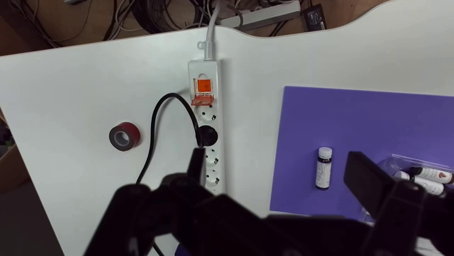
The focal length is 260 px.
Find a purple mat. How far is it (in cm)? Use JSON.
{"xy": [336, 117], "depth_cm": 45.2}
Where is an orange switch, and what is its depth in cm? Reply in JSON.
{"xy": [204, 85], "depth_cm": 42.6}
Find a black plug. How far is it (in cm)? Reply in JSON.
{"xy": [208, 135], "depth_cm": 44.7}
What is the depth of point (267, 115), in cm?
46.8
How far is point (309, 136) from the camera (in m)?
0.469
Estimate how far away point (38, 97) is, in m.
0.514
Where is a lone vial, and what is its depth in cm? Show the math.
Position in the image: (323, 168)
Edge pixels: (322, 189), (325, 146)
Size in pixels = √((325 - 322)² + (189 - 146)²) = 43 px
Actual size ≈ 8.2 cm
Depth = focal length × actual size / size in pixels = 260 × 8.2 / 43 = 49.6 cm
